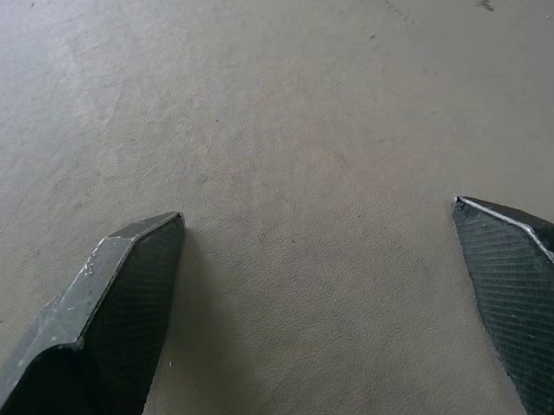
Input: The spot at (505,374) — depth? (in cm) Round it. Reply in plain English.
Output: The depth of the spot at (505,374) is 8 centimeters.
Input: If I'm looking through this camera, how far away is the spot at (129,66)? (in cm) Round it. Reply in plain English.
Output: The depth of the spot at (129,66) is 14 centimeters.
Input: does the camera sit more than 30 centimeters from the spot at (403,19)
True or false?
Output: false
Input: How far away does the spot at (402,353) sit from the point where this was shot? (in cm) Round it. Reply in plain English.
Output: The camera is separated from the spot at (402,353) by 9 centimeters.
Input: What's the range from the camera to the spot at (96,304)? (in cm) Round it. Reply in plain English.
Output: The depth of the spot at (96,304) is 6 centimeters.
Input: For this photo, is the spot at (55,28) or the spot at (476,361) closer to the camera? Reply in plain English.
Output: Of the two, the spot at (55,28) and the spot at (476,361), the one nearest the camera is the spot at (476,361).
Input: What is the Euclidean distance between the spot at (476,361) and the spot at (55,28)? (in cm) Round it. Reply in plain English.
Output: The distance of the spot at (476,361) from the spot at (55,28) is about 19 centimeters.
